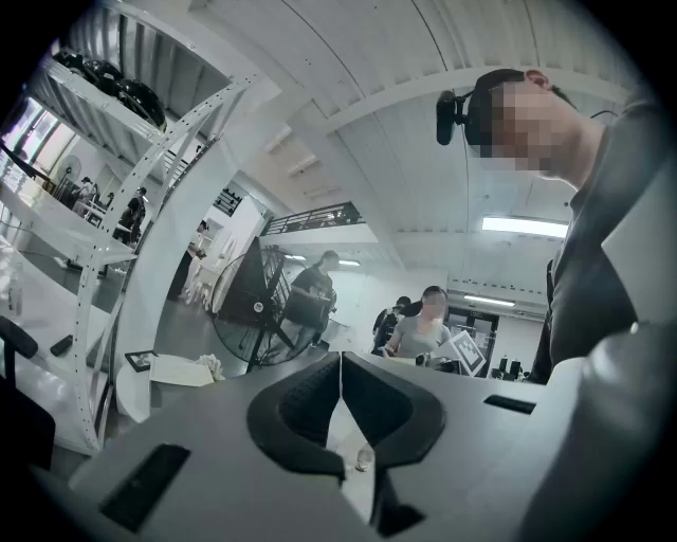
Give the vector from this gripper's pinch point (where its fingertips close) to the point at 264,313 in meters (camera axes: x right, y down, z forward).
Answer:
(-0.482, 0.223, 0.851)

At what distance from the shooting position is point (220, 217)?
15.001ft

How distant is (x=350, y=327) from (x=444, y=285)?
2241mm

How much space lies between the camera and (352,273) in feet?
13.541

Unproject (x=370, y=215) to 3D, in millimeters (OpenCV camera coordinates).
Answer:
(462, -798, 2188)

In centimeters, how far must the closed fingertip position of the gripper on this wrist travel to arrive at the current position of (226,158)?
120.4

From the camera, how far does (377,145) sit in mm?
1402

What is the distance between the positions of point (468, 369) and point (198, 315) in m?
3.425

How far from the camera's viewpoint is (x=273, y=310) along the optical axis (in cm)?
99.7

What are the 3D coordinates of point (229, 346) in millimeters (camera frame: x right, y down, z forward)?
(-755, 523, 918)

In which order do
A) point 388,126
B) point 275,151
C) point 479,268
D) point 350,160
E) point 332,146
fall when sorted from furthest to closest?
point 275,151, point 479,268, point 350,160, point 332,146, point 388,126

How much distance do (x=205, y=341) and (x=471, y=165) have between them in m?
4.297

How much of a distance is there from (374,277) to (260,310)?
3.163 m

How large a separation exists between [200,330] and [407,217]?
12.721ft

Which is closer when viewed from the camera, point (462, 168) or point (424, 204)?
point (462, 168)

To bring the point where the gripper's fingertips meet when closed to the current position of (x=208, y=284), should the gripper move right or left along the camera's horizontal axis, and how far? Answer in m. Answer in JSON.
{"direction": "left", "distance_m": 2.402}

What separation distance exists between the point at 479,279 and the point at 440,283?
955 mm

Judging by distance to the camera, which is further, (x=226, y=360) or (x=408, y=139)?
(x=226, y=360)

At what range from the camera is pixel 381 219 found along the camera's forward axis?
2.346m

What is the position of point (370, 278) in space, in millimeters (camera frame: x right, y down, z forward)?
(784, 189, 3817)

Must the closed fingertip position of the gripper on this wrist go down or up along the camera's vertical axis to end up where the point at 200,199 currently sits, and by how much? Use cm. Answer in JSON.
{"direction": "up", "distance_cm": 46.2}

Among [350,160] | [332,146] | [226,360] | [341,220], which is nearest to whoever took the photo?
[332,146]

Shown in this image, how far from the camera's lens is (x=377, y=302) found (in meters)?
3.492

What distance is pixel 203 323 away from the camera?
2.229 m

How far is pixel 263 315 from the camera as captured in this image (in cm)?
98.0

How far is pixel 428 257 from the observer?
291.0cm
